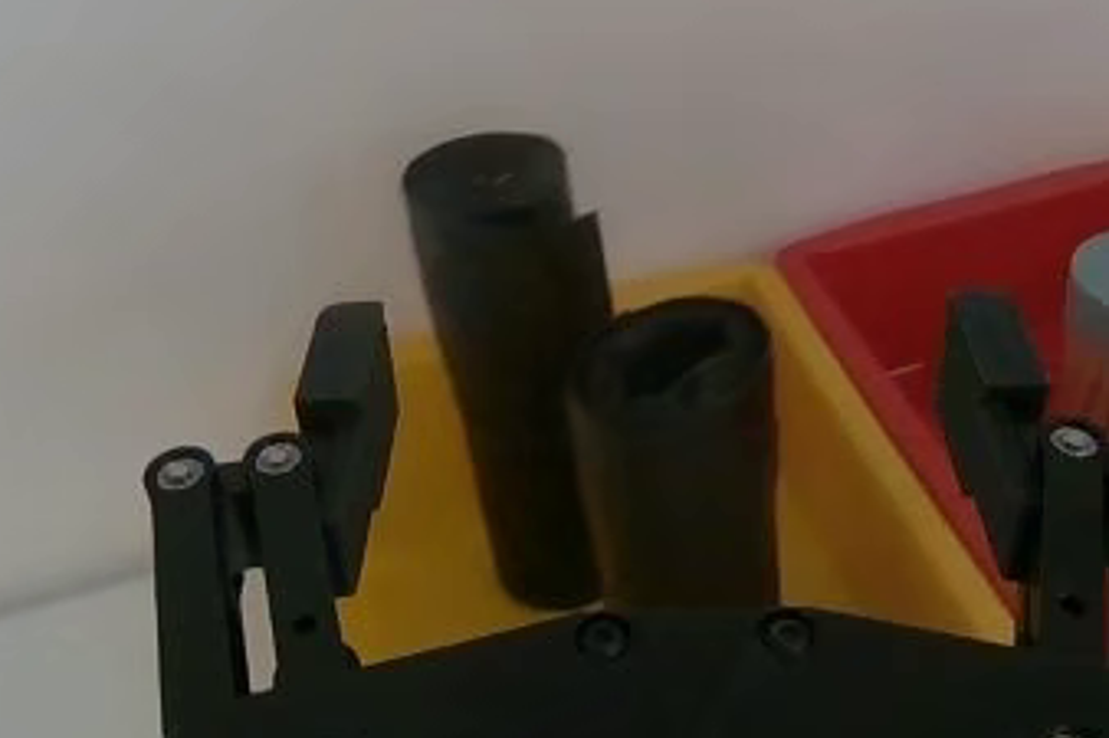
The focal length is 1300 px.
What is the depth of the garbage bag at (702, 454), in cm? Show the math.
Actual span ~ 4.5 cm
Endpoints: (576, 457), (776, 453)
Span in the image = sqrt((776 - 576)**2 + (457 - 453)**2) = 200 px
Depth = focal length * actual span / span in the image = 1300 * 4.5 / 200 = 29.2 cm
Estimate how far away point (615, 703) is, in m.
0.111
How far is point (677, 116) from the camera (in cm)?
45.3
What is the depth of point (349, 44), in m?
0.396
